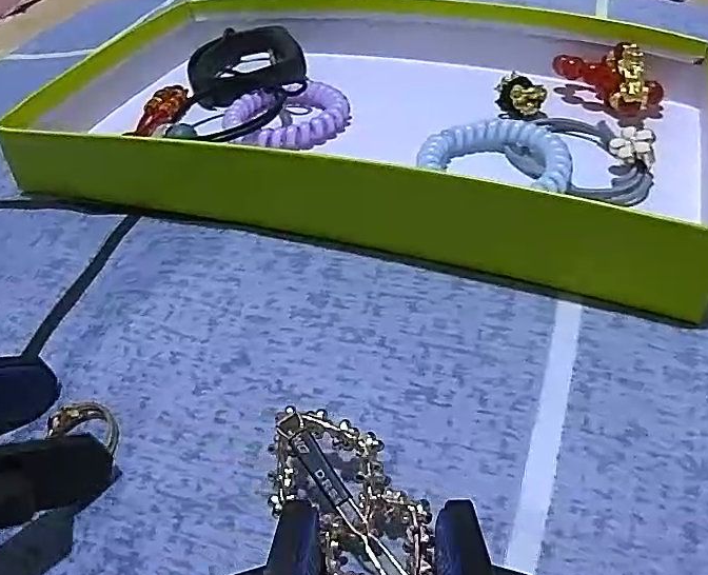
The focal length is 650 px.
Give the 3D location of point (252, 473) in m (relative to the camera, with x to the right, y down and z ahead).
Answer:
(-0.024, 0.043, 0.147)

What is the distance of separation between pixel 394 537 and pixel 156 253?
5.21 inches

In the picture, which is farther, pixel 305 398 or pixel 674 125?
pixel 674 125

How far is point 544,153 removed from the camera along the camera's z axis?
0.216 metres

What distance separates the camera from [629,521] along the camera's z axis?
0.413 ft

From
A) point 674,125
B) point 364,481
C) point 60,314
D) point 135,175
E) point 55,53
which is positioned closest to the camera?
point 364,481

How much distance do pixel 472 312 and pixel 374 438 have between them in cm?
5.6

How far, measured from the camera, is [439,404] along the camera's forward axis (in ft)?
0.511

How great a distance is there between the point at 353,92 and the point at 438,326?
0.150m

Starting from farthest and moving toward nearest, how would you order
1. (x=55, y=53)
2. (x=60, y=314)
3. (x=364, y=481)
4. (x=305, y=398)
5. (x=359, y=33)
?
1. (x=55, y=53)
2. (x=359, y=33)
3. (x=60, y=314)
4. (x=305, y=398)
5. (x=364, y=481)

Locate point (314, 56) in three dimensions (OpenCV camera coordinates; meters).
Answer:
(-0.021, -0.122, 0.325)

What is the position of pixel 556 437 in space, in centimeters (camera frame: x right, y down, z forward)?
(4.8, 3.5, 14.5)

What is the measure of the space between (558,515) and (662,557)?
25 millimetres

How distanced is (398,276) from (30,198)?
0.570 ft

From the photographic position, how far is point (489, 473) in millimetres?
140

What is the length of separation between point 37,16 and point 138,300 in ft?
2.505

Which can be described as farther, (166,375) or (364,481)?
(166,375)

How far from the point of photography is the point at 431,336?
0.567 ft

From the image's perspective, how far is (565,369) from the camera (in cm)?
15.9

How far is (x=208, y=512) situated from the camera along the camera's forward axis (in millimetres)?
140

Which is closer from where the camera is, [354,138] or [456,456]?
[456,456]

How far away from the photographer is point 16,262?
0.224m

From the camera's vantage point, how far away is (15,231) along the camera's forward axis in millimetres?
241
